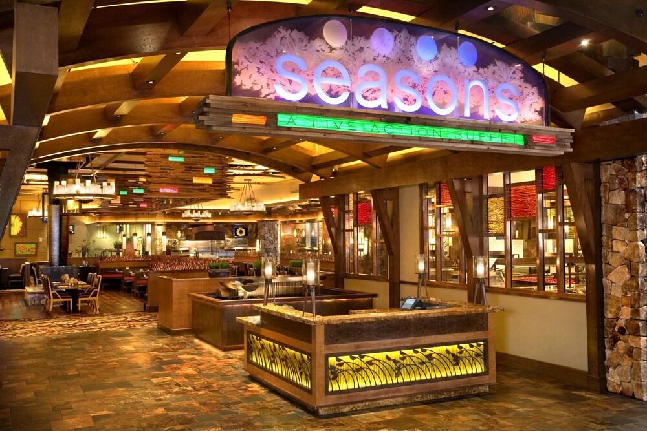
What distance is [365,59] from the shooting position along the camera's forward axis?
17.0 feet

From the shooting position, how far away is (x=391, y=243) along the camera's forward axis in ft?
38.5

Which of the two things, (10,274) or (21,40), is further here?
(10,274)

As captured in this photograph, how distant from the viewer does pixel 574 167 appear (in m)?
7.52

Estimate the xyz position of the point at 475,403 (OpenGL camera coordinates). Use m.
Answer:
(1.85, -2.28, -7.09)

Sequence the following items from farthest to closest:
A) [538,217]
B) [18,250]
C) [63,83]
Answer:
[18,250] → [538,217] → [63,83]

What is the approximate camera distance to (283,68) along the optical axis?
4.88 meters

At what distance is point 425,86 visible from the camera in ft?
17.8

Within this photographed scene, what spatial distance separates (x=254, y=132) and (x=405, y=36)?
1.78m

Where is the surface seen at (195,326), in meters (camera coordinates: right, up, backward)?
(-2.59, -2.24, -11.77)

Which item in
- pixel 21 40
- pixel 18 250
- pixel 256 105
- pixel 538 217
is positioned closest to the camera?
pixel 21 40

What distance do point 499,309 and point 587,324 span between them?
1159 millimetres

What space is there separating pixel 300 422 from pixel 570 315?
417 centimetres

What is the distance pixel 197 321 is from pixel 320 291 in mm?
2525

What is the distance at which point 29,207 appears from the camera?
28766mm

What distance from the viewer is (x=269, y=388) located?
25.3ft

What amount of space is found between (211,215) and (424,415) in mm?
22529

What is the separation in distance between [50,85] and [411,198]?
871 cm

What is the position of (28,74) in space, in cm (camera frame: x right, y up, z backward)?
(-168, 80, -332)

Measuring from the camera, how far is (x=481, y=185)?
9828 mm

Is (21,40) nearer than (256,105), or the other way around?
(21,40)

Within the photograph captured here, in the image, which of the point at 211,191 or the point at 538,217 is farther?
the point at 211,191

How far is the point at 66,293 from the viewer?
629 inches
